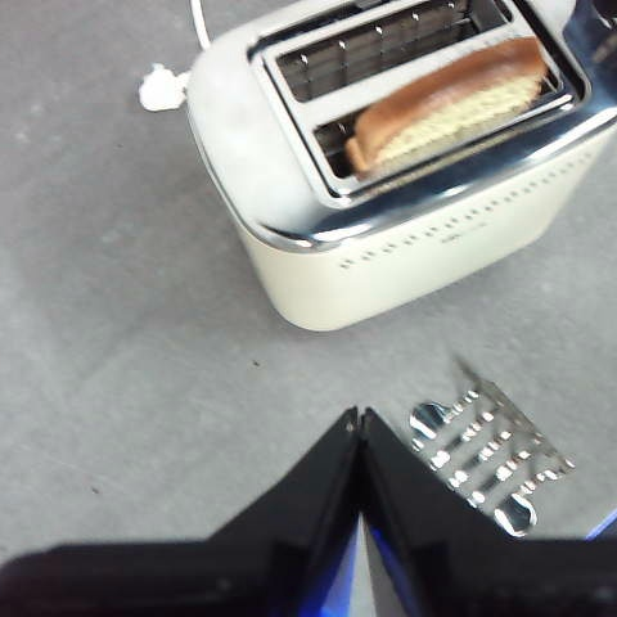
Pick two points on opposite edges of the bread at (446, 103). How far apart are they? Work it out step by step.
Real size: about 10.6 cm
Edge pixels: (346, 144), (546, 64)
Apparent size = sqrt((546 - 346)^2 + (144 - 64)^2) = 215 px
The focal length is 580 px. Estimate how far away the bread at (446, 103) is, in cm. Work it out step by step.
Distance = focal length * real size / apparent size = 580 * 10.6 / 215 = 28.6 cm
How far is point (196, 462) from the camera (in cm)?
44.3
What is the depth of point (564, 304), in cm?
48.5
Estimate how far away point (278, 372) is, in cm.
46.5
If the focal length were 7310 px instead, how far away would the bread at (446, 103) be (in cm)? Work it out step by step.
Distance = focal length * real size / apparent size = 7310 * 10.6 / 215 = 360.4 cm
